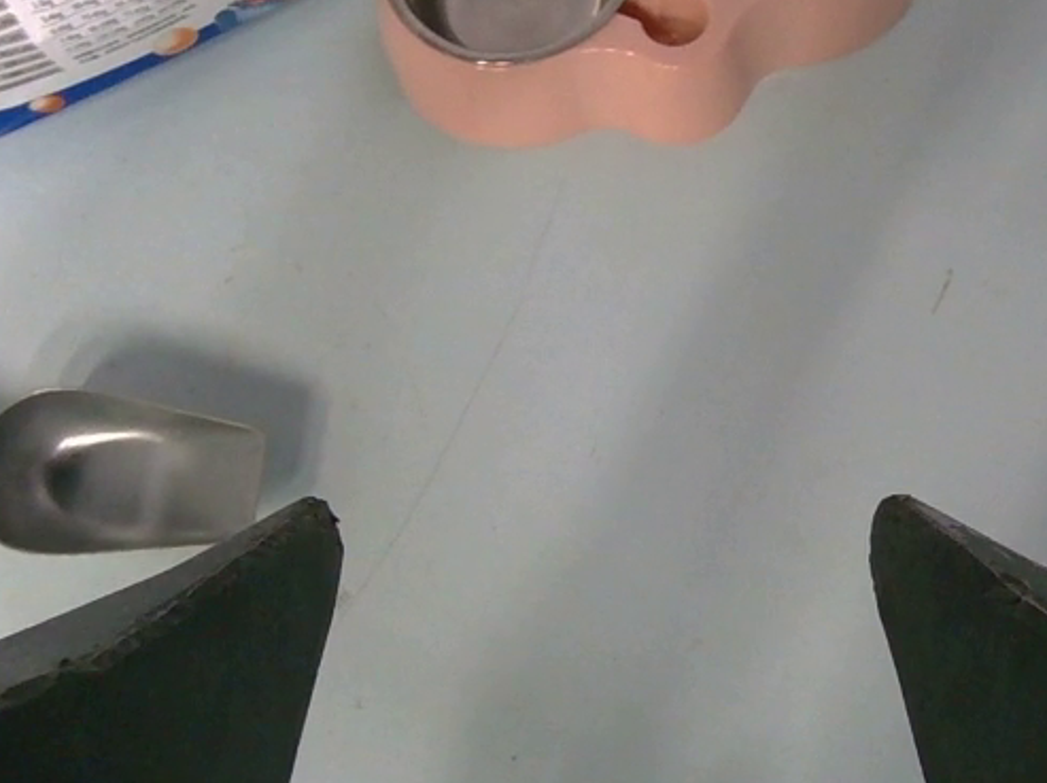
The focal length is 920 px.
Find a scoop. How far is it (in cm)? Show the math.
Location: (98, 474)
Endpoints: (26, 397), (26, 550)
Span in the image = 550 - 397 = 153 px
Actual span ≈ 7.4 cm
Distance = focal length * actual span / span in the image = 920 * 7.4 / 153 = 44.5 cm
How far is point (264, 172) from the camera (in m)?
0.503
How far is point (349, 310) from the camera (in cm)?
48.0
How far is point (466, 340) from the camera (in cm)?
47.2
